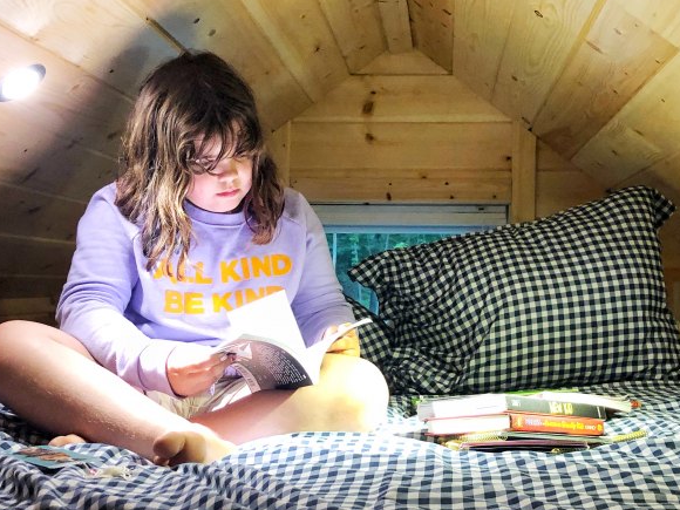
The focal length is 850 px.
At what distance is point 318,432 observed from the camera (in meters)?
1.34

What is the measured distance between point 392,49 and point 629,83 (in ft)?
3.36

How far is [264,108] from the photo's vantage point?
2.32 m

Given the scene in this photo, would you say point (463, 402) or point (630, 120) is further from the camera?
point (630, 120)

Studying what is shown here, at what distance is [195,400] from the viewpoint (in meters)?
1.54

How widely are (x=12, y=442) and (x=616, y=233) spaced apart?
1319 mm

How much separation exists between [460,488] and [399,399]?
79 cm

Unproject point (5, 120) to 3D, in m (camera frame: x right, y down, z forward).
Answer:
(-0.57, -0.23, 1.49)

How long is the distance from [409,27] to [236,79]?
2.84ft

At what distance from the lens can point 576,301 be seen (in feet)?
6.01

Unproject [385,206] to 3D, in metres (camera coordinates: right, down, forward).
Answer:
(0.14, -0.15, 2.56)

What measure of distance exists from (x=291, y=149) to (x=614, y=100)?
1099 millimetres

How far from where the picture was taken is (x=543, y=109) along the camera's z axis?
219 centimetres

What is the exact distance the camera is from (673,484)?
989 mm

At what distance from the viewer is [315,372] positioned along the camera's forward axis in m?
1.32

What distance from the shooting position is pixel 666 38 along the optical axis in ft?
4.38

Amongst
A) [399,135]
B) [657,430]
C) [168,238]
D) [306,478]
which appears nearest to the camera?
[306,478]

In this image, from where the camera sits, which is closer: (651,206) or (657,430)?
(657,430)

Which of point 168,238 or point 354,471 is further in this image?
point 168,238

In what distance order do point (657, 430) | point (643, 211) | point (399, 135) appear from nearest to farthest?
point (657, 430) → point (643, 211) → point (399, 135)

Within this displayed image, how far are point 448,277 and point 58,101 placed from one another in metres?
0.89

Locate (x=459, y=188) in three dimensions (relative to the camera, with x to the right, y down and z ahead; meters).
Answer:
(0.35, -0.20, 2.50)

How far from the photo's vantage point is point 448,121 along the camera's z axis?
251cm
